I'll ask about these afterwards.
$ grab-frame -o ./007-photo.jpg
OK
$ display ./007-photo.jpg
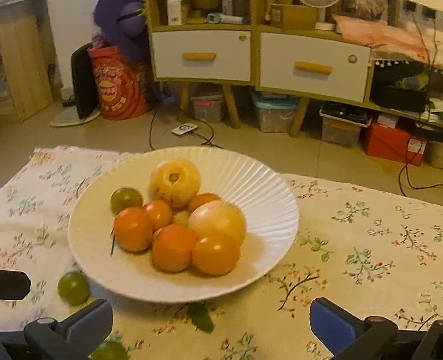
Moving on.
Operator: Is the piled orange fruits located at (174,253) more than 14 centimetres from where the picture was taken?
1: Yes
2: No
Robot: 1
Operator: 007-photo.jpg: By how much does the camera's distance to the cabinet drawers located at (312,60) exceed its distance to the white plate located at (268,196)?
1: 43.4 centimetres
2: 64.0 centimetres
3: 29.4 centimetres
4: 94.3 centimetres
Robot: 2
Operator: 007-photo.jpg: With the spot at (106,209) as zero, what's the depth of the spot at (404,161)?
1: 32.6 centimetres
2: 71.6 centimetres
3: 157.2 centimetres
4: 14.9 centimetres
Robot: 2
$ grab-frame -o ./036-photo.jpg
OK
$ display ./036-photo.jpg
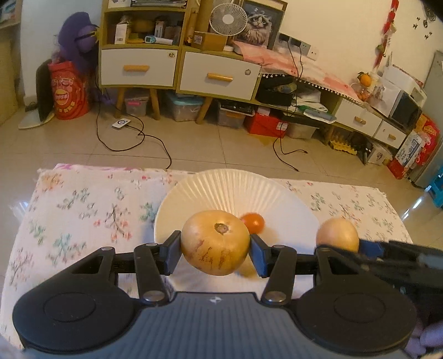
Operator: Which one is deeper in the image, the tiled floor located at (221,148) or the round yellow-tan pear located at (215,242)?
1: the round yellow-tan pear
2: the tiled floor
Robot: 2
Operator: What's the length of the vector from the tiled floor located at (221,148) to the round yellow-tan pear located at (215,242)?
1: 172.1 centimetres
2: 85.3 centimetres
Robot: 2
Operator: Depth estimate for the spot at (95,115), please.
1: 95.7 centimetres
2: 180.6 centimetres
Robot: 1
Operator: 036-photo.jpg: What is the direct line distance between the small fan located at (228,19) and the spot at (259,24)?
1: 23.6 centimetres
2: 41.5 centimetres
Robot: 1
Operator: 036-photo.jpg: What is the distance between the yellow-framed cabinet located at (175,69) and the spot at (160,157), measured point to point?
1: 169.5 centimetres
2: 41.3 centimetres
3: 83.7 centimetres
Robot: 2
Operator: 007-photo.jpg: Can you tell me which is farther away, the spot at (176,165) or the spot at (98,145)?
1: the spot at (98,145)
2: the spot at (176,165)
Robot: 1
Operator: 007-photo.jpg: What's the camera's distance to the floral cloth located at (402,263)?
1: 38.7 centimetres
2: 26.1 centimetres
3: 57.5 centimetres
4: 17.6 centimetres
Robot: 2
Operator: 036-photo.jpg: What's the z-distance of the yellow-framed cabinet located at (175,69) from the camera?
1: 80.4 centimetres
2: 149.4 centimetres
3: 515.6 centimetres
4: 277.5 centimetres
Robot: 1
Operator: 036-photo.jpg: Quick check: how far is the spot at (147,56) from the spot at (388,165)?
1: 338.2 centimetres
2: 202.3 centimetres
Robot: 2
